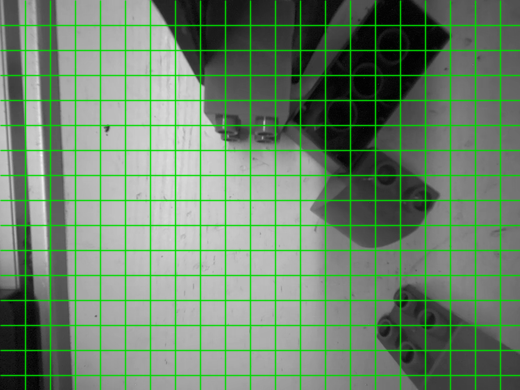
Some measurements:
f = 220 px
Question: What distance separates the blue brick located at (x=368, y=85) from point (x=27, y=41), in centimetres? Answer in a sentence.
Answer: The segment joining the blue brick located at (x=368, y=85) and point (x=27, y=41) has a length of 16.5 centimeters.

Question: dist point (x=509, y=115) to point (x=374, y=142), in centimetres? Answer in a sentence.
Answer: Measured point to point, point (x=509, y=115) and point (x=374, y=142) are 6.7 centimeters apart.

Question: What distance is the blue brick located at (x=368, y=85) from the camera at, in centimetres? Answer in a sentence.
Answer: Along the camera's viewing axis, the blue brick located at (x=368, y=85) is 9.3 centimeters out.

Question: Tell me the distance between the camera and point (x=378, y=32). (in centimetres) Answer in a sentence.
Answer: The depth at point (x=378, y=32) is 9.1 centimeters.

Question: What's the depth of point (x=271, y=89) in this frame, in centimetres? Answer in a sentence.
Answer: The range from the camera to point (x=271, y=89) is 8.0 centimeters.

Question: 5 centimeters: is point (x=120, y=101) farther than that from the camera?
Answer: yep

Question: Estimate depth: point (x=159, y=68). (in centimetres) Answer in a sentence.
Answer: The camera sees point (x=159, y=68) at a depth of 10.9 centimeters.

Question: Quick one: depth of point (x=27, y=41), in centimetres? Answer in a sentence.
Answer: Point (x=27, y=41) is at a depth of 10.6 centimeters.

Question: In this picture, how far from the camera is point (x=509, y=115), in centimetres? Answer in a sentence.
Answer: Measured from the camera, point (x=509, y=115) is 11.5 centimeters away.

